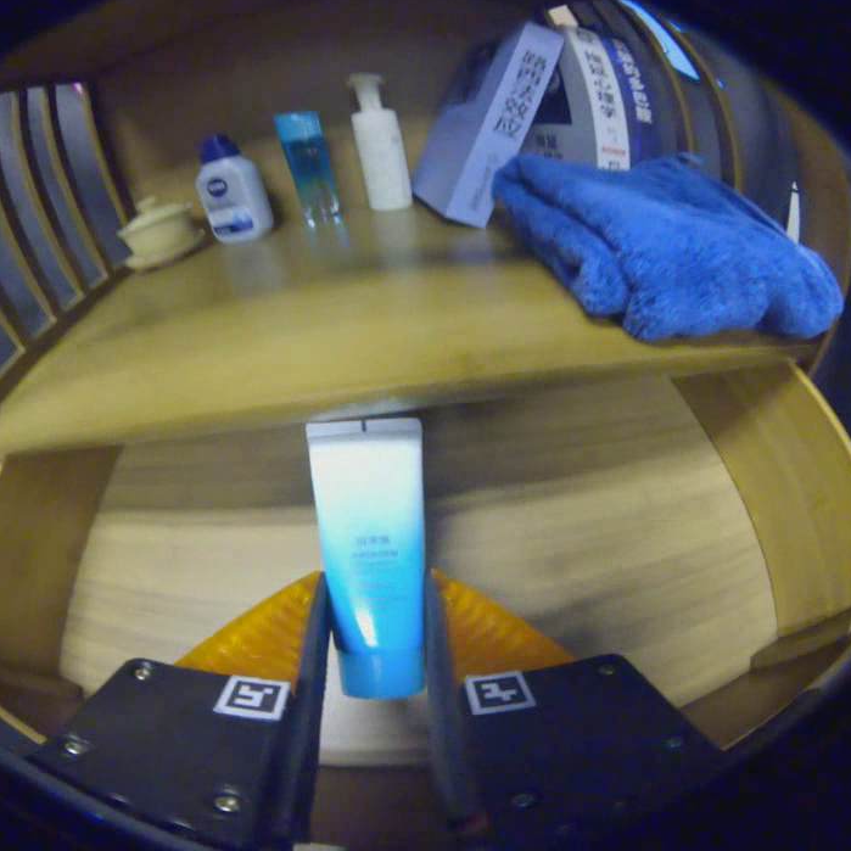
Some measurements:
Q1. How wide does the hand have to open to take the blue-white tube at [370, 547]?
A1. roughly 3.8 cm

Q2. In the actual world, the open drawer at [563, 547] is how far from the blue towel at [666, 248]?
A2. That's roughly 19.5 cm.

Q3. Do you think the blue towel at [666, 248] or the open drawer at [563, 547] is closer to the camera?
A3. The blue towel is nearer.

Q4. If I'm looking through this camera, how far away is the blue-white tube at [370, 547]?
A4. About 13.7 cm from the camera.

